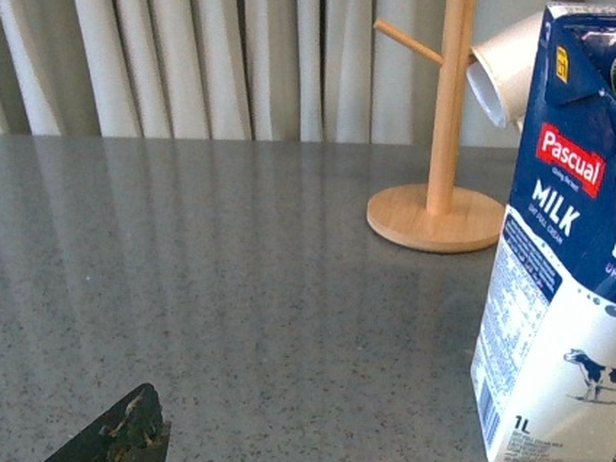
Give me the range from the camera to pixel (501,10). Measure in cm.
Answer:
Maybe 63.2 centimeters.
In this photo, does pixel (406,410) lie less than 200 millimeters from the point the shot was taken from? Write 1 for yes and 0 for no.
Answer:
0
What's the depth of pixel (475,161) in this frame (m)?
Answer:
0.677 meters from the camera.
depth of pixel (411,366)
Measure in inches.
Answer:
Roughly 13.4 inches.
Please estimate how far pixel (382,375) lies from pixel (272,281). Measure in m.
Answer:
It's about 0.128 meters.
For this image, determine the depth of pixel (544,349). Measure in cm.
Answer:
It's about 23.4 centimeters away.
